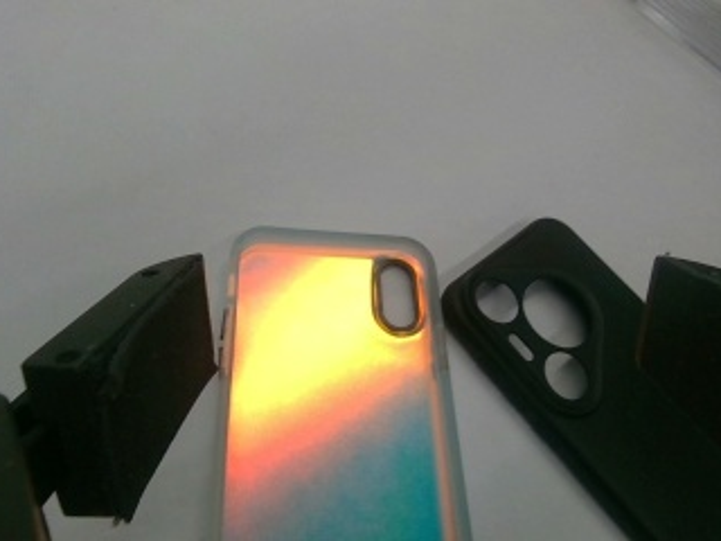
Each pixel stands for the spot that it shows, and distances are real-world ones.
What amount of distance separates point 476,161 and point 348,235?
0.263ft

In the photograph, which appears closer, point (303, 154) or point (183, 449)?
point (183, 449)

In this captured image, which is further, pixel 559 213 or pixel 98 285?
pixel 559 213

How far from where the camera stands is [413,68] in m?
0.253

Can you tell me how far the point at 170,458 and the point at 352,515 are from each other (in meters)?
0.056

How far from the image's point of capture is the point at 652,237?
0.232m

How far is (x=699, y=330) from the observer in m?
0.083

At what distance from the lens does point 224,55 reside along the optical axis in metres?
0.227

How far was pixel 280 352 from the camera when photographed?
16.4cm

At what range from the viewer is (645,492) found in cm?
15.8

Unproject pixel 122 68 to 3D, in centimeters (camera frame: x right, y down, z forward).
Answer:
(-10.1, -8.6, 20.9)

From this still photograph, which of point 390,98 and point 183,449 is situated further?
point 390,98

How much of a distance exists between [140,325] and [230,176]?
0.131 meters

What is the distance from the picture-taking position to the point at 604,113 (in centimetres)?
27.2

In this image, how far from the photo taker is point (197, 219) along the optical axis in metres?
0.182

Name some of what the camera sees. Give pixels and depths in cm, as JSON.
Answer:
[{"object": "case", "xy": [332, 395], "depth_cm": 16.0}]

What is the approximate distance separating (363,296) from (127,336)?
0.380ft

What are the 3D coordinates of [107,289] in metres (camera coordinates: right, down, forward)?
(-0.083, 0.006, 0.162)
